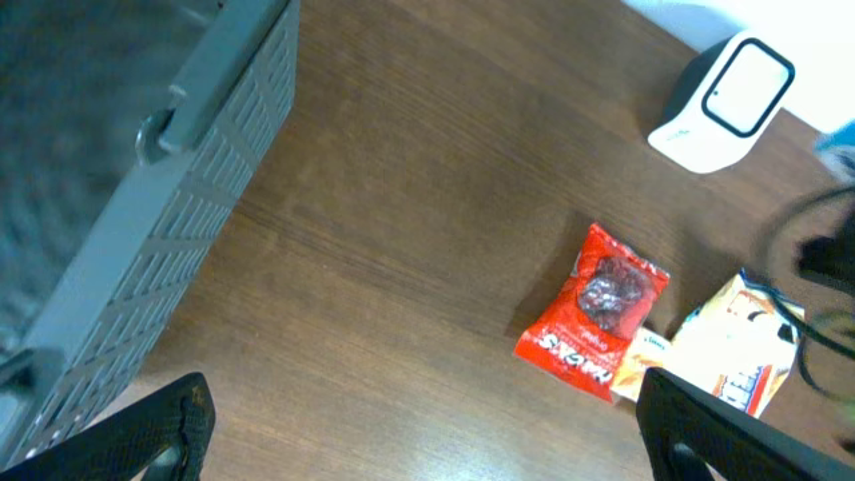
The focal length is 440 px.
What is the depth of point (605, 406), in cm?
48.6
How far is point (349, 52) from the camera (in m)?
0.445
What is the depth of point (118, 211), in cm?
15.1
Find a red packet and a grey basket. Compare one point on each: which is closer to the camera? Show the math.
Red packet: pixel (577, 340), depth ≈ 44.7 cm
Grey basket: pixel (203, 142), depth ≈ 16.5 cm
Depths: 16.5 < 44.7
Closer to the camera: grey basket
